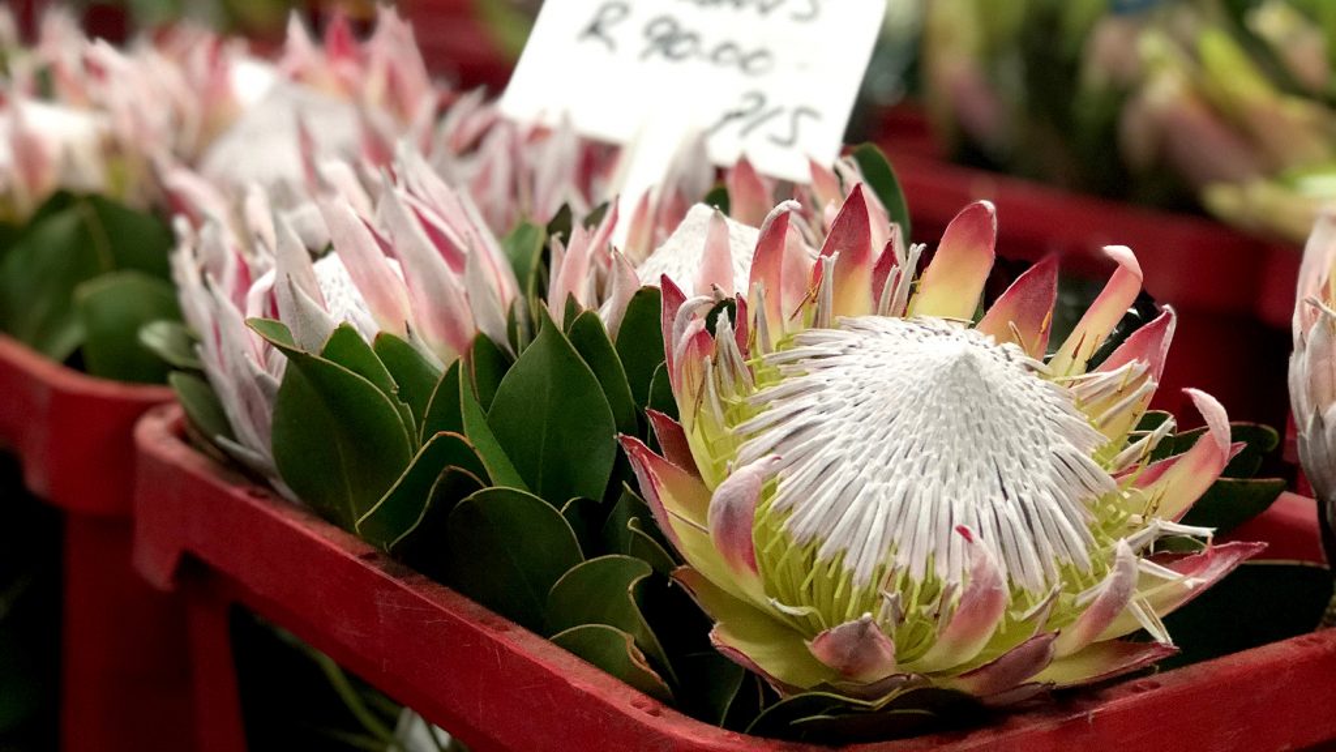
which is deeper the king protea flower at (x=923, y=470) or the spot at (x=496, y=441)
the spot at (x=496, y=441)
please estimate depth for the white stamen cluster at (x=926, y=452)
61.6 centimetres
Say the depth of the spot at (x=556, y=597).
68.6 centimetres
